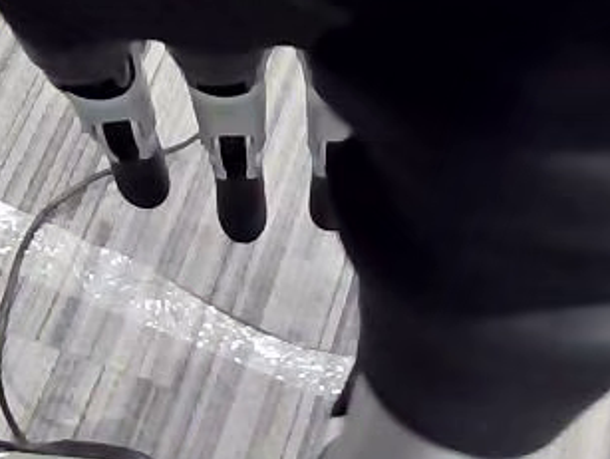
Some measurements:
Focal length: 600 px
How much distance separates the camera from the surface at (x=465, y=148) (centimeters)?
The surface at (x=465, y=148) sits about 6.3 centimeters away.
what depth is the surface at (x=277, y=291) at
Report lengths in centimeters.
It's about 66.6 centimeters away.
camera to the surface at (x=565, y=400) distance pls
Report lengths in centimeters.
8.3 centimeters, roughly.
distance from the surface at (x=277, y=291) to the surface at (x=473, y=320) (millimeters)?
Around 595 millimeters, point to point.
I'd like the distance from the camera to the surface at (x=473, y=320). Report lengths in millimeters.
The depth is 76 millimeters.
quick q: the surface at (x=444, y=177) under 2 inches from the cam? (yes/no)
No
